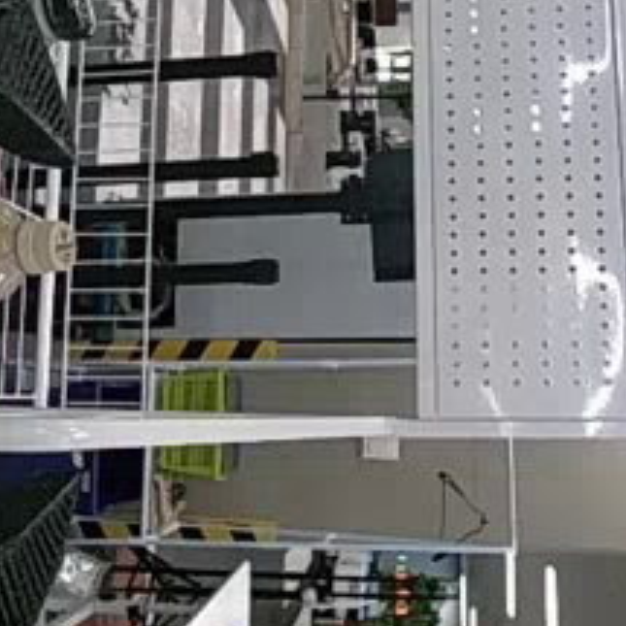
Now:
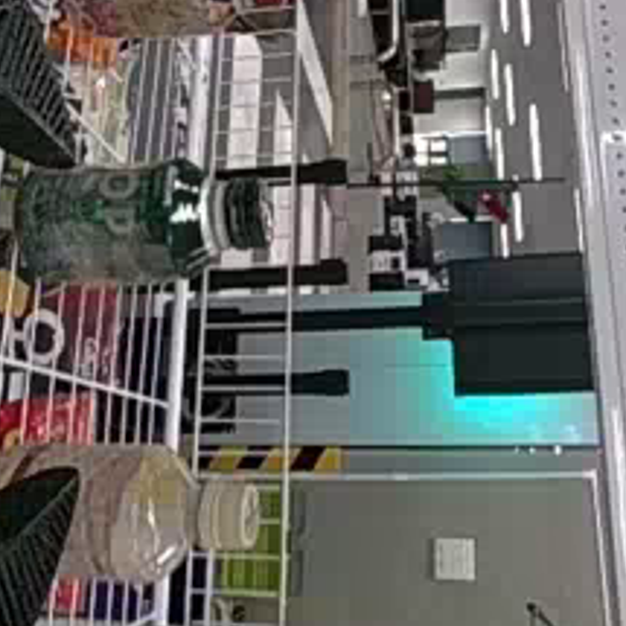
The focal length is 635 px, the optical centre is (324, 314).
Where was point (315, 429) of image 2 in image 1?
[250, 320]
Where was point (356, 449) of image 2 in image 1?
[290, 342]
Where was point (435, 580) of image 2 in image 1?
[363, 460]
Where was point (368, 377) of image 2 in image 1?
[297, 266]
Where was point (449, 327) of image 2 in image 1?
[366, 212]
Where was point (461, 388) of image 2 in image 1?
[378, 274]
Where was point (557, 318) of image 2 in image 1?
hidden
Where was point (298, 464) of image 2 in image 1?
[236, 354]
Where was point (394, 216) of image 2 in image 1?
[352, 132]
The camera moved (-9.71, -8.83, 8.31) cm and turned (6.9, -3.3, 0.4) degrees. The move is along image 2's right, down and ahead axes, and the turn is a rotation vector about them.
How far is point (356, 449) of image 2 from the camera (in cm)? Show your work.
Same point in image 1: (290, 342)
Lens distortion: small
Corrected for the turn = (290, 342) rotated by (-6.9, 3.3, -0.4) degrees = (327, 419)
Shift in y = 419 − 449 = -30 px
Pixels from centre = 419 − 314 = 105 px
Depth = (focal length × move down − pixels from centre × move ahead) ÷ shift = (635 × (-8.83) − 105 × 8.31) ÷ (-30) = (-5607.05 − 872.55) ÷ (-30) = -6479.6 ÷ (-30) = 216.0 cm
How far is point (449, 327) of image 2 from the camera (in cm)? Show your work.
Same point in image 1: (366, 212)
Lens distortion: small
Corrected for the turn = (366, 212) rotated by (-6.9, 3.3, -0.4) degrees = (402, 289)
Shift in x = 402 − 449 = -47 px
Pixels from centre = 402 − 324 = 78 px
Depth = (focal length × move right − pixels from centre × move ahead) ÷ shift = (635 × (-9.71) − 78 × 8.31) ÷ (-47) = (-6165.85 − 648.18) ÷ (-47) = -6814.03 ÷ (-47) = 145.0 cm
